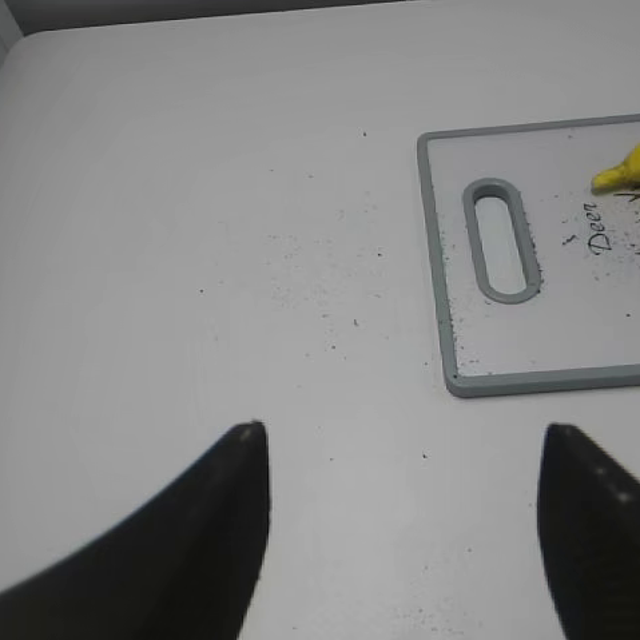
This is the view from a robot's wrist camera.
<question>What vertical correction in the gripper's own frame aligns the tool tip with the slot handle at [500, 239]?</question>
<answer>Down: 4.4 cm.</answer>
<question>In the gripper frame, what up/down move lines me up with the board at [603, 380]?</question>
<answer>Down: 9.9 cm.</answer>
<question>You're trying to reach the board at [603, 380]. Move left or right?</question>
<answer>Right.</answer>
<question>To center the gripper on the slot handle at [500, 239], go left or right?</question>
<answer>Right.</answer>
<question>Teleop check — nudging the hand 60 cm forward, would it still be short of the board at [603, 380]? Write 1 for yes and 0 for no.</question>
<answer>0</answer>
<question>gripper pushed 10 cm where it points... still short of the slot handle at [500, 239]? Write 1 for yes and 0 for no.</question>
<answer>1</answer>
